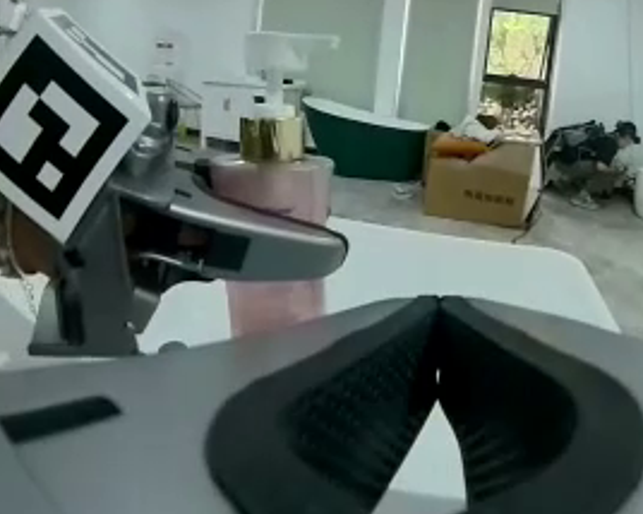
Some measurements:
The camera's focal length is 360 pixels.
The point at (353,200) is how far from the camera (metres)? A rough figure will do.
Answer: I'd estimate 2.93 m.
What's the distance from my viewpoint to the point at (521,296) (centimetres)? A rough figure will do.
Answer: Around 76 cm.
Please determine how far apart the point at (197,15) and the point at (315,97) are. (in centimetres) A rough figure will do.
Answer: Looks like 185 cm.
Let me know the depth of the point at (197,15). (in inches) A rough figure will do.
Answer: 152 in, roughly.
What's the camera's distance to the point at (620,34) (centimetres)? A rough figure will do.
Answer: 216 cm, roughly.
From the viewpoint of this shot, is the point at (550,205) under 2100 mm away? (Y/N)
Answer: N.
